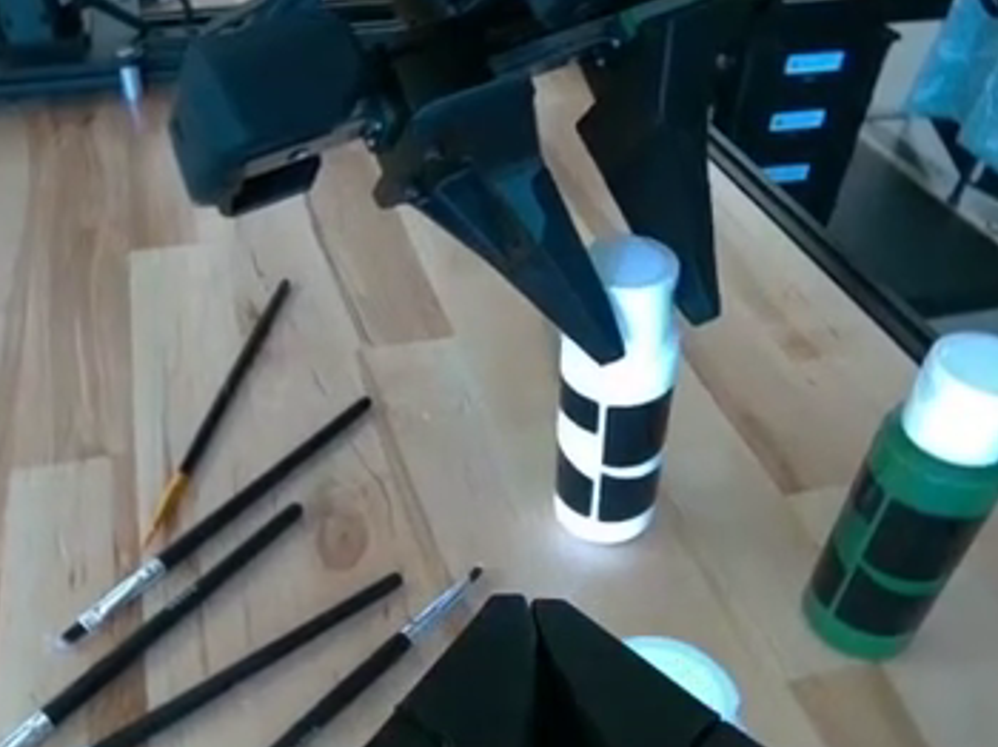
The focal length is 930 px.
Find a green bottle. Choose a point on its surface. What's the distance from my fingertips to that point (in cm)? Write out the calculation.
Where the fingertips would meet: pixel (530, 656), depth ≈ 11.0 cm
Green bottle: pixel (936, 474), depth ≈ 22.7 cm
Ahead = object depth - fingertip depth = 22.7 - 11.0 = 11.7 cm
Right of the fingertips ≈ 11.2 cm
Down from the fingertips ≈ -2.4 cm
Straight-line distance = √(ahead² + right² + down²) = √(11.7² + 11.2² + (-2.4)²) = 16.4 cm
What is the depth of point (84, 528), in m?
0.310
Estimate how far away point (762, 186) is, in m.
0.492
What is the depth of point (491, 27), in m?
0.233
